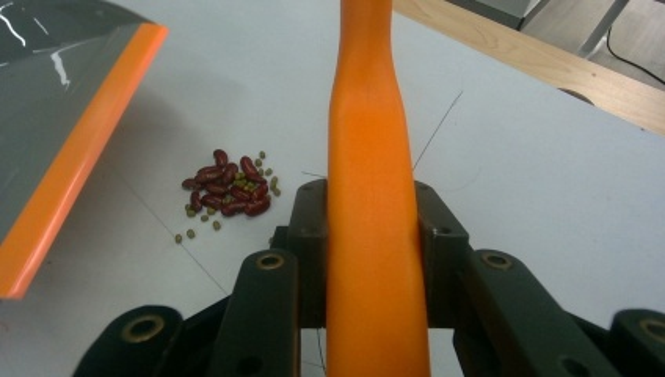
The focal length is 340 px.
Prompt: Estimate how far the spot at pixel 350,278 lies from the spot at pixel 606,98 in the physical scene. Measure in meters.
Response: around 0.364 meters

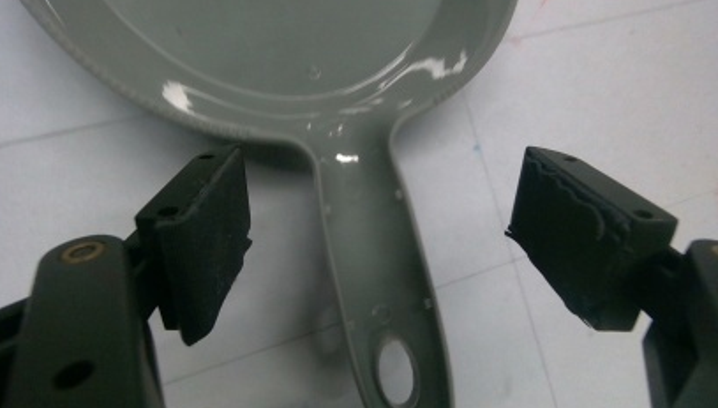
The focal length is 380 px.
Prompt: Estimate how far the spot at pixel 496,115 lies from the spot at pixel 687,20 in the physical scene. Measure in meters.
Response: around 0.116 meters

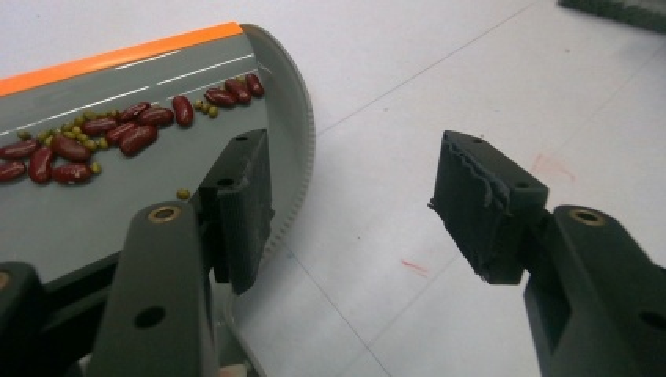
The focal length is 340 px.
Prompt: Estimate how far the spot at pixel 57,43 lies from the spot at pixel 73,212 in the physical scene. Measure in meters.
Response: around 0.098 meters

